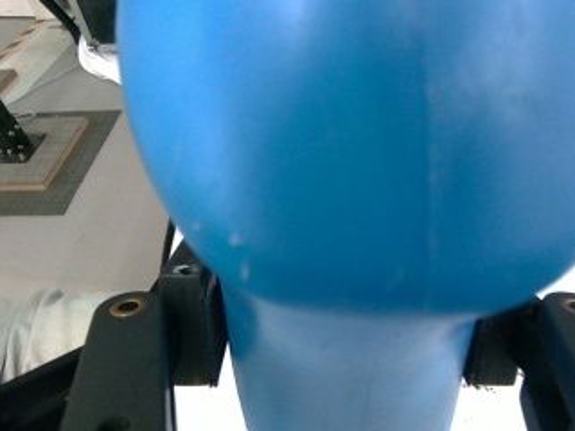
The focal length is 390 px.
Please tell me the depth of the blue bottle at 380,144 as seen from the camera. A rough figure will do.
4 cm.

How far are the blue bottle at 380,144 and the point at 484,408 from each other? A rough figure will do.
23 cm.

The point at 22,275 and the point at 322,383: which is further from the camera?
The point at 22,275.

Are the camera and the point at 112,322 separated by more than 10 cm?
No.

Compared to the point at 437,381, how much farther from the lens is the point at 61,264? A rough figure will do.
106 cm.

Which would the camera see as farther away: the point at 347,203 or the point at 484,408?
The point at 484,408.

